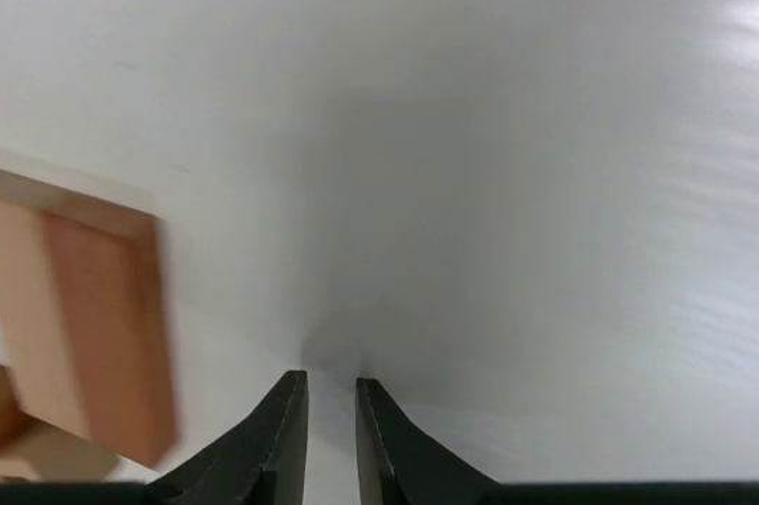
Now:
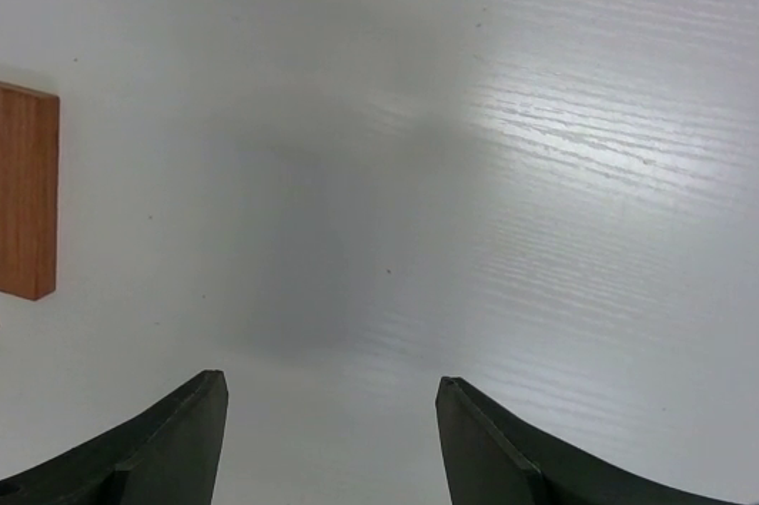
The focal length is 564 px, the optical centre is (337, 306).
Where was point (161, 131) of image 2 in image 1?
[314, 278]
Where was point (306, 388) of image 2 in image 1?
out of view
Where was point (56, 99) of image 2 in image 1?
[153, 220]
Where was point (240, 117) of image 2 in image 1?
[449, 269]
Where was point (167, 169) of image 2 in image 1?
[324, 329]
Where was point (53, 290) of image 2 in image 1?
[178, 445]
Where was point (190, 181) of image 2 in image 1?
[360, 350]
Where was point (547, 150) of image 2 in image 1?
out of view
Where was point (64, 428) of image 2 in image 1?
out of view
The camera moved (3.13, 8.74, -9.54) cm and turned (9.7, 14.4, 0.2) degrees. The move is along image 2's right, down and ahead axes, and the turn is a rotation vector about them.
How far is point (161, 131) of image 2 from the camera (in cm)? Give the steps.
Match in image 1: (314, 278)
Lens distortion: small
Corrected for the turn = (314, 278) rotated by (-9.7, -14.4, -0.2) degrees = (167, 376)
Shift in y = 376 - 131 = 245 px
Pixels from centre = 376 - 306 = 70 px
Depth = (focal length * move down - pixels from centre * move ahead) / shift = (564 * 8.74 - 70 * (-9.54)) / 245 = (4929.36 - (-667.8)) / 245 = 5597.16 / 245 = 22.8 cm
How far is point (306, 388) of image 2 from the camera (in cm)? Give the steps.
Match in image 1: out of view, so can't triangulate
Estimated depth ~ 25.9 cm
